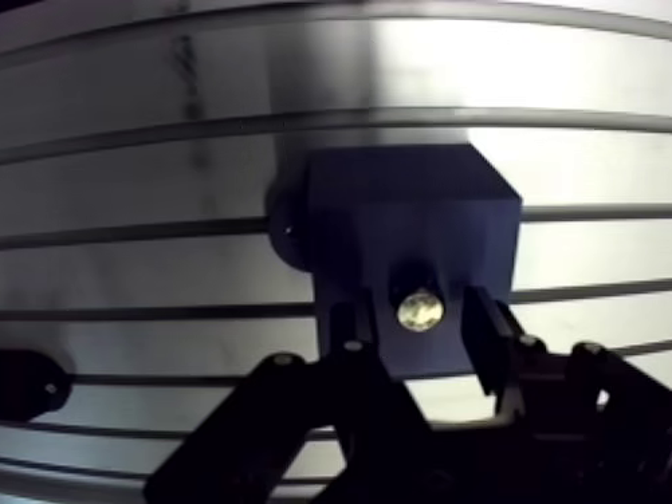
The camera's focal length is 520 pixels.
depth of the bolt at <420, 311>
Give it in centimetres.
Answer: roughly 18.0 cm
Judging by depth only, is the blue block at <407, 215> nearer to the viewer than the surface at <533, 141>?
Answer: yes
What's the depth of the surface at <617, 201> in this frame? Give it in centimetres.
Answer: roughly 24.5 cm
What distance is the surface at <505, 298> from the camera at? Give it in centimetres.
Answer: roughly 18.5 cm
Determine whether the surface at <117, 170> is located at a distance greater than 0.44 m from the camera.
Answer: no
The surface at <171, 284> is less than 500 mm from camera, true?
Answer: yes
